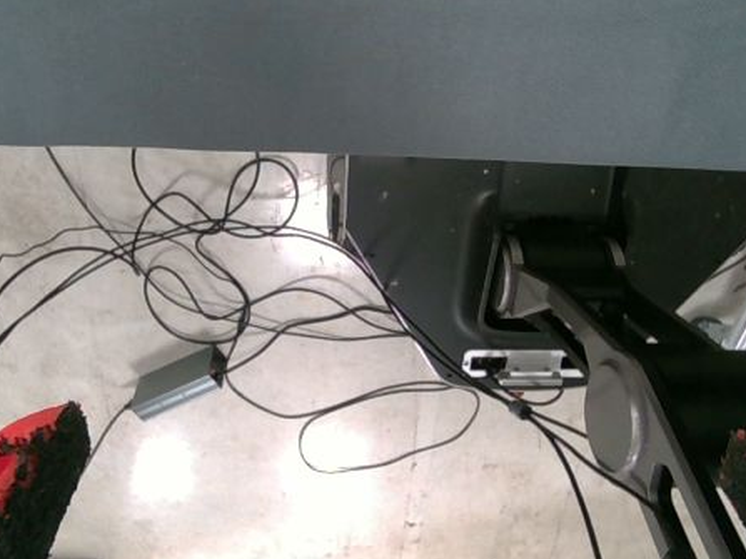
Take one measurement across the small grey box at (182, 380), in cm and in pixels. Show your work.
Actual size ~ 21.7 cm
Opposite edges: (132, 402), (224, 362)
Size in pixels = sqrt((224 - 132)**2 + (402 - 362)**2) = 100 px
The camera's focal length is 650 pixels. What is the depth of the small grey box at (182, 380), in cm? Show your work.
Distance = focal length * actual size / size in pixels = 650 * 21.7 / 100 = 141.1 cm
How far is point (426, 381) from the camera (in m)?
1.539
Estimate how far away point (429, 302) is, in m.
1.002
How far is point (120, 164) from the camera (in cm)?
117.0
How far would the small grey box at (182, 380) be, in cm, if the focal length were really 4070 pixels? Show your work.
Distance = focal length * actual size / size in pixels = 4070 * 21.7 / 100 = 883.2 cm
